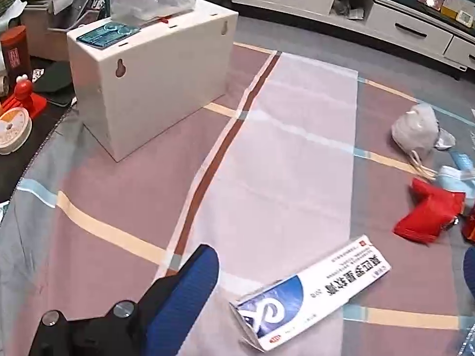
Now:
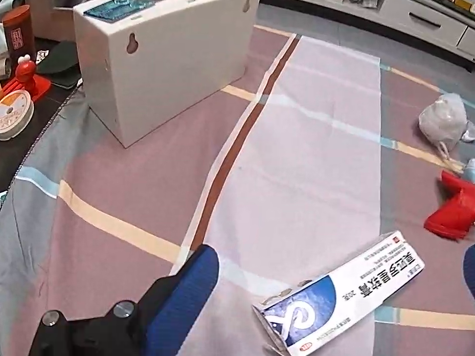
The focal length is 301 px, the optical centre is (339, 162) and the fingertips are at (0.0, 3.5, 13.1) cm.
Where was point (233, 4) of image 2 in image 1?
[212, 28]
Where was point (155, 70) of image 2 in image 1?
[143, 90]
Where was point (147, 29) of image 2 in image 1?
[133, 54]
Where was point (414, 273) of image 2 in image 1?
[379, 274]
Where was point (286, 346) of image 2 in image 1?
[257, 338]
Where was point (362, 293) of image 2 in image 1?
[328, 292]
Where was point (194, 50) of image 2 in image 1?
[177, 71]
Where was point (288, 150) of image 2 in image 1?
[264, 162]
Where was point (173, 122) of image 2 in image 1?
[160, 137]
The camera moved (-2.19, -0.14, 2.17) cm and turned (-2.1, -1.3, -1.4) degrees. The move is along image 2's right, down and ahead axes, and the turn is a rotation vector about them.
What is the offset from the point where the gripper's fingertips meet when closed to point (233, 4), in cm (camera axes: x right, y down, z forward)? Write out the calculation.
In image 1: (212, 28)
Lens distortion: too large to triangulate
Estimated depth ≈ 25.1 cm
Right of the camera ≈ -10.4 cm
Down from the camera ≈ -15.4 cm
Offset = (right, down, depth) - fingertips = (-10.4, -15.4, 25.1) - (0.0, 3.5, 13.1) = (-10.4, -18.9, 12.0) cm
Would closing now pinch that exact spot? no
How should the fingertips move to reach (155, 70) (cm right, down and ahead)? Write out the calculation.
In image 1: (143, 90)
Lens distortion: too large to triangulate
Estimated depth ≈ 21.2 cm
Right of the camera ≈ -15.6 cm
Down from the camera ≈ -7.8 cm
Offset = (right, down, depth) - fingertips = (-15.6, -7.8, 21.2) - (0.0, 3.5, 13.1) = (-15.6, -11.3, 8.1) cm
Would closing now pinch that exact spot? no
